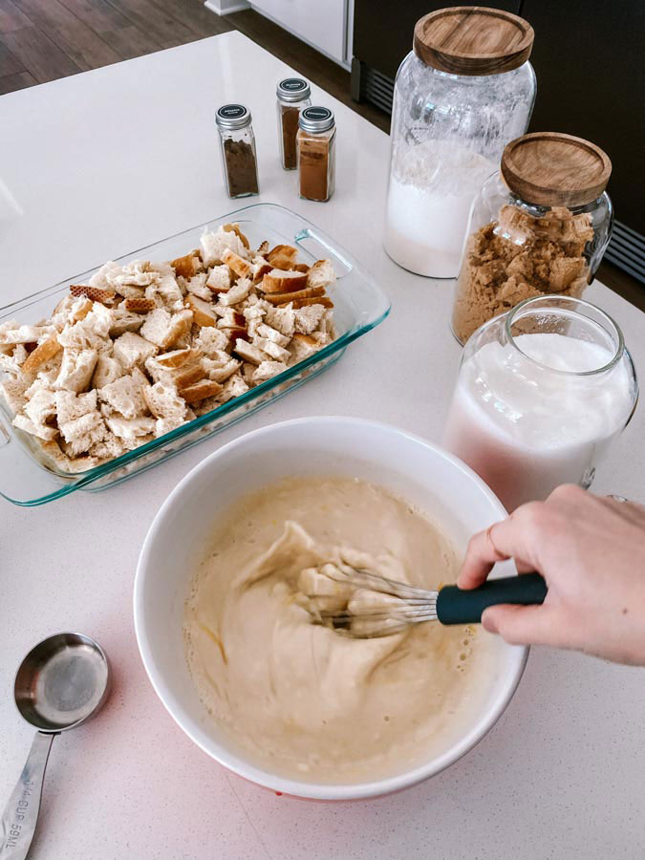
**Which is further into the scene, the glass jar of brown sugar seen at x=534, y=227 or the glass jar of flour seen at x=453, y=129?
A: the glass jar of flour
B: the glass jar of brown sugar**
A: the glass jar of flour

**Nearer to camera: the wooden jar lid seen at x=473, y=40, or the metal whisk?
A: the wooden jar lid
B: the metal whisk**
B: the metal whisk

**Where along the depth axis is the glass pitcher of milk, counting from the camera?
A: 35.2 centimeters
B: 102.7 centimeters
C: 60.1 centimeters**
C: 60.1 centimeters

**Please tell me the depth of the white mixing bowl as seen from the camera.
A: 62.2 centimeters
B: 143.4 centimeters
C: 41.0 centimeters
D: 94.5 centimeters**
A: 62.2 centimeters

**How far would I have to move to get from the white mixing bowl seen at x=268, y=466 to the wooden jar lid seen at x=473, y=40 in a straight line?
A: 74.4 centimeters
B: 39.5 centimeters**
B: 39.5 centimeters

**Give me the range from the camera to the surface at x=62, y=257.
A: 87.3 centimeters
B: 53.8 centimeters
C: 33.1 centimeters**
A: 87.3 centimeters

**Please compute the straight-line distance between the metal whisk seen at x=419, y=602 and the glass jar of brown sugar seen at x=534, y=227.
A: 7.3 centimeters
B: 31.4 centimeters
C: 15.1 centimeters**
B: 31.4 centimeters

